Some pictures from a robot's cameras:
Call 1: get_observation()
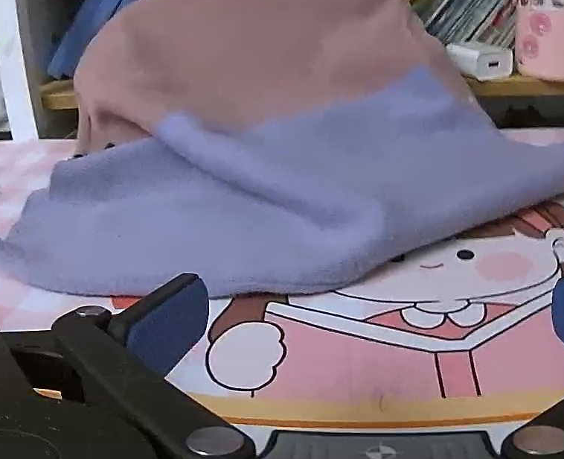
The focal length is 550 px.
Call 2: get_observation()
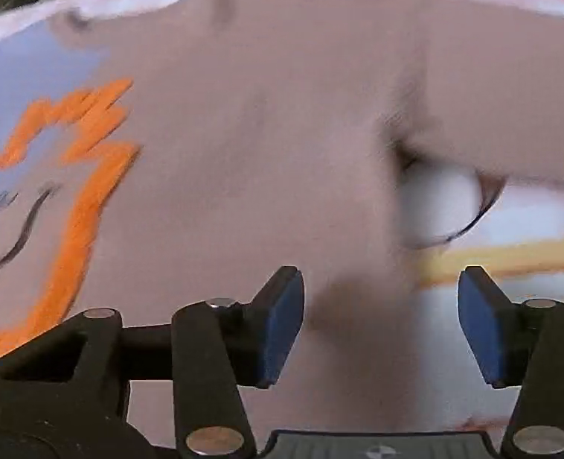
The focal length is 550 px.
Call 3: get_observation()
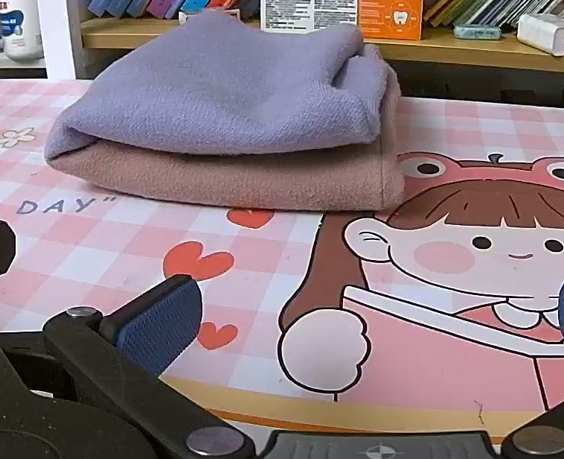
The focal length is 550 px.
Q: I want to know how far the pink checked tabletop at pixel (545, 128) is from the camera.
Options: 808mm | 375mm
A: 375mm
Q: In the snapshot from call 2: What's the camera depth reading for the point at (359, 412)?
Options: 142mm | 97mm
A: 142mm
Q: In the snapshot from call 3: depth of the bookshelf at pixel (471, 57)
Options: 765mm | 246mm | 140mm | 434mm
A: 434mm
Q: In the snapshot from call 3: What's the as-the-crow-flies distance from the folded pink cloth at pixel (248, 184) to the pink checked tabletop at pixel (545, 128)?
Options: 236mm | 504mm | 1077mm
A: 236mm
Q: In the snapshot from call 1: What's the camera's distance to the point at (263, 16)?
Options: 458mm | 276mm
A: 458mm
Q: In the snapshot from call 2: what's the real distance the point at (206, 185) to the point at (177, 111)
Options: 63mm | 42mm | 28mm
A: 63mm
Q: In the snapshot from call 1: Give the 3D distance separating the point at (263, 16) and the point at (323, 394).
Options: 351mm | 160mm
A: 351mm
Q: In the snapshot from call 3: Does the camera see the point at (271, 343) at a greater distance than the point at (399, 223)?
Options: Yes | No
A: No
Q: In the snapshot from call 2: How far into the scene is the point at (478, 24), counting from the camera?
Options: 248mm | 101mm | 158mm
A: 248mm
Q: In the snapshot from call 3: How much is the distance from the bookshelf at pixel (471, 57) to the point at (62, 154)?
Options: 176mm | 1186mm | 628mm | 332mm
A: 332mm
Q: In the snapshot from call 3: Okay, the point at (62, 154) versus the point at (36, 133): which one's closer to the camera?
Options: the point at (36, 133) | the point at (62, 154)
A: the point at (62, 154)
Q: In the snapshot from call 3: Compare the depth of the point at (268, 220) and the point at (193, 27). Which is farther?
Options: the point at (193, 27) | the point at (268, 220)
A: the point at (193, 27)
